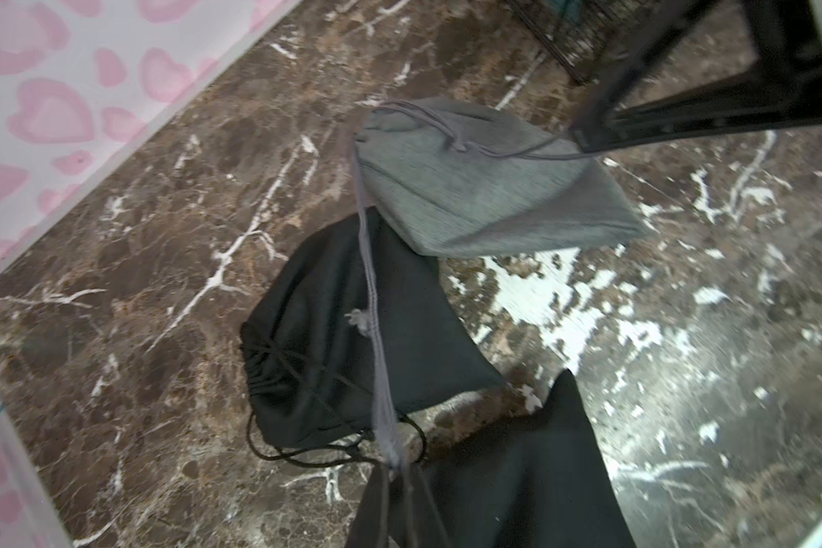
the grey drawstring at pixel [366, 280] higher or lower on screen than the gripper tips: higher
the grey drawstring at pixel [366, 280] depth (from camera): 0.27 m
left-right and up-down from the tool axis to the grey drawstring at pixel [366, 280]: 0.02 m to the left; 0.03 m down
